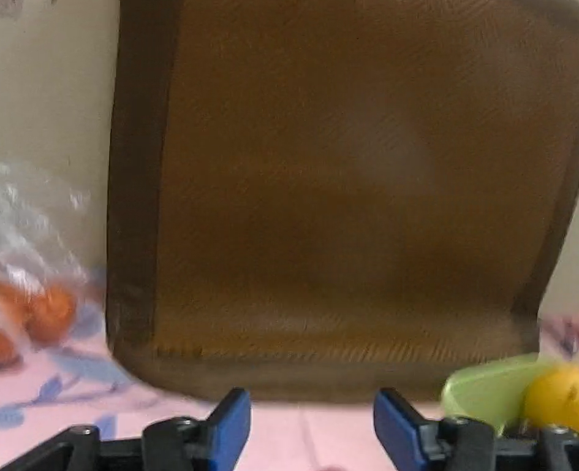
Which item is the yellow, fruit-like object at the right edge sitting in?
A green container
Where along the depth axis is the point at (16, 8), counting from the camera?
22.9 centimetres.
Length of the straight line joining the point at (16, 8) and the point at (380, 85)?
24.8 centimetres.
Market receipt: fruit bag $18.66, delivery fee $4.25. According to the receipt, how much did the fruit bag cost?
The fruit bag cost $18.66.
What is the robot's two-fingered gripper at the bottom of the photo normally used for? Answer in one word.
Grasping
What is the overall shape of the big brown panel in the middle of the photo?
Roughly rectangular
